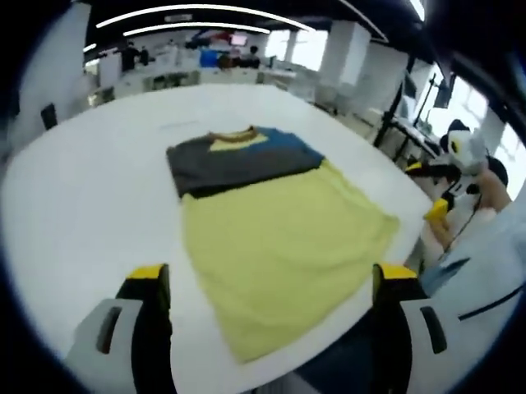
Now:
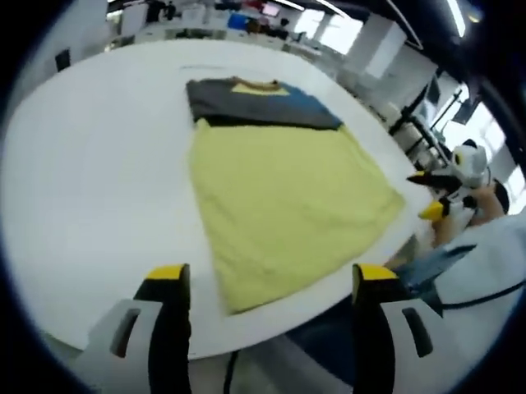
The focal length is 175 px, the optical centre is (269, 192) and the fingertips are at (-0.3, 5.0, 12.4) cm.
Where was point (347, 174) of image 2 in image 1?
[334, 215]
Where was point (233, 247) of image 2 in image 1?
[233, 311]
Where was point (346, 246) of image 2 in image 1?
[339, 289]
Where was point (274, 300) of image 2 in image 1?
[277, 348]
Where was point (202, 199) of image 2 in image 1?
[200, 274]
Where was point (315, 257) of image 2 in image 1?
[308, 307]
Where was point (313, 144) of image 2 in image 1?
[297, 191]
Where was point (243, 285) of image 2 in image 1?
[247, 338]
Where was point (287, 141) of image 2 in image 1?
[270, 198]
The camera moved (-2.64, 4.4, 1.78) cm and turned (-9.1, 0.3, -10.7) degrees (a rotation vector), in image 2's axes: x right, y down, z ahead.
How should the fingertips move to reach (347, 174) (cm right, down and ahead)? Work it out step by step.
In image 1: (334, 215)
Lens distortion: too large to triangulate
Estimated depth ≈ 27.1 cm
Right of the camera ≈ 12.9 cm
Down from the camera ≈ -2.9 cm
Offset = (right, down, depth) − fingertips = (12.9, -2.9, 27.1) − (-0.3, 5.0, 12.4) = (13.2, -7.9, 14.7) cm
Would closing now pinch that exact spot? no
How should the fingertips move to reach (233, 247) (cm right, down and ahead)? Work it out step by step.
In image 1: (233, 311)
Lens distortion: too large to triangulate
Estimated depth ≈ 15.0 cm
Right of the camera ≈ -3.3 cm
Down from the camera ≈ 5.0 cm
Offset = (right, down, depth) − fingertips = (-3.3, 5.0, 15.0) − (-0.3, 5.0, 12.4) = (-3.0, 0.0, 2.6) cm
Would closing now pinch that exact spot? no
